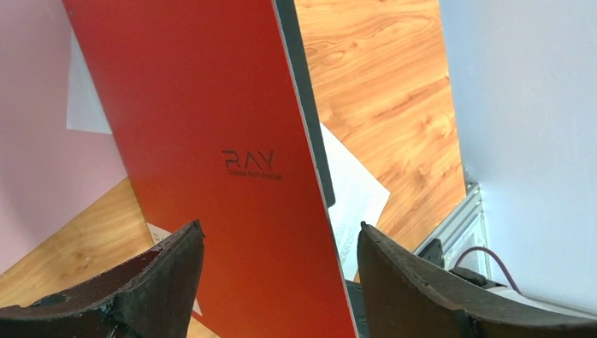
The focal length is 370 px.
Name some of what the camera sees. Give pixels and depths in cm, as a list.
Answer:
- upright red cover (204, 104): 18.9 cm

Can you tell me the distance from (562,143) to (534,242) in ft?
0.79

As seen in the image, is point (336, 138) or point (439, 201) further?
point (439, 201)

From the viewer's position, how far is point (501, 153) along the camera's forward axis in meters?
0.78

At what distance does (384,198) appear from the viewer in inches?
23.53

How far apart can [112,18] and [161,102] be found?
0.07 m

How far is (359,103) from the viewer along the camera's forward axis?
54.6 centimetres

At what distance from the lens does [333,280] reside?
166 millimetres

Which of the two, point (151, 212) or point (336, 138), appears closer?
point (151, 212)

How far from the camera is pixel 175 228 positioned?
281 mm

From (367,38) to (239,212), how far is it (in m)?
0.43

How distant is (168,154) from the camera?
244 mm

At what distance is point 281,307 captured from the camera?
21.2 cm

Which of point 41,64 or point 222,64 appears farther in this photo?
point 41,64

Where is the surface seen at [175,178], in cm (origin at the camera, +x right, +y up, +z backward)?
(-8.4, -0.7, -24.9)

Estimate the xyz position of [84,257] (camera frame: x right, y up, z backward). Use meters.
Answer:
(-0.182, -0.075, -0.301)

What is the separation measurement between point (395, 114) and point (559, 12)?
0.31m

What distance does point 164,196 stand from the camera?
0.28m
